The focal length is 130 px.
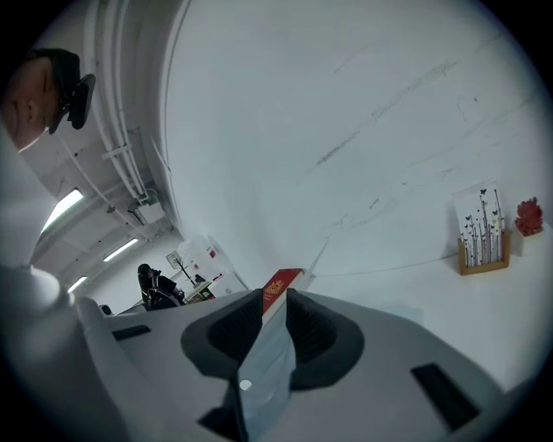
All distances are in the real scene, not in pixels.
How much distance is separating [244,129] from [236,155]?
0.101 m

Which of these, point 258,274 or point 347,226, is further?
point 258,274

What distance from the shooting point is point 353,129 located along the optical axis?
7.44 inches

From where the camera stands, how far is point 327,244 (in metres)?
0.354

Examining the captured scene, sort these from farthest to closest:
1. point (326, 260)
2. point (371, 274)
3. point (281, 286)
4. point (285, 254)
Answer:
point (285, 254) > point (281, 286) > point (326, 260) > point (371, 274)

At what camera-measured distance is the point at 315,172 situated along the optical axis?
282 mm

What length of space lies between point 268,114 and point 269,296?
557 mm

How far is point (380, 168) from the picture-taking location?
19.2 cm

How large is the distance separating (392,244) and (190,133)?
0.925 metres

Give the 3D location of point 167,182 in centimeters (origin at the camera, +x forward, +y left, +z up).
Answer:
(156.1, 157.5, 56.0)

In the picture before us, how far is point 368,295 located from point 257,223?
44.5 centimetres

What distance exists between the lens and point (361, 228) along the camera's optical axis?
0.268 m

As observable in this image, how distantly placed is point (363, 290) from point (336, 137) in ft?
1.189

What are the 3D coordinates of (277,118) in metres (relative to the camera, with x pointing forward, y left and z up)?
(0.267, -0.002, 0.241)

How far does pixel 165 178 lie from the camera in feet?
5.175

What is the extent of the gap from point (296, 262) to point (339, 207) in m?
0.290

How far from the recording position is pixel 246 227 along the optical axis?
609mm

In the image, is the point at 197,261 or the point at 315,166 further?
the point at 197,261

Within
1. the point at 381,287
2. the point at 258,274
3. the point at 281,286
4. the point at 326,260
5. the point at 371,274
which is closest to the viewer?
the point at 381,287

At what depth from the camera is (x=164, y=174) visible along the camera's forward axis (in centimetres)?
152.8

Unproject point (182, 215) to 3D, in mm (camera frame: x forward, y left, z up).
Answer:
(1803, 1459, 94)

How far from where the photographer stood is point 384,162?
18.3 centimetres

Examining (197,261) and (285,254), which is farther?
(197,261)
